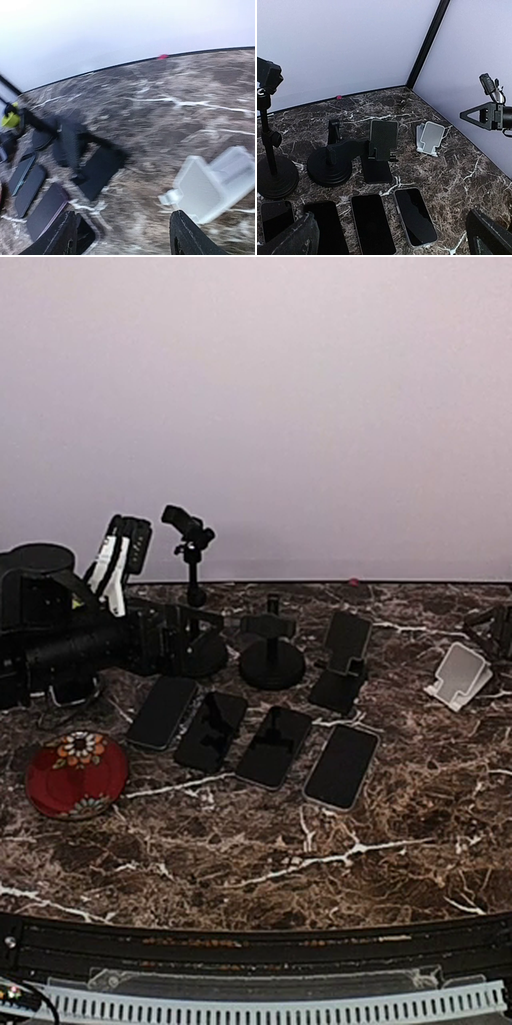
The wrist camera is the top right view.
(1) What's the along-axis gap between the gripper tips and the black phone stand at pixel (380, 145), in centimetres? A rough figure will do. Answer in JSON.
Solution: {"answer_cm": 30}
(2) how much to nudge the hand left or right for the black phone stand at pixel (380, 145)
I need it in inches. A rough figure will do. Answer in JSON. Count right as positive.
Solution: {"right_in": -1}
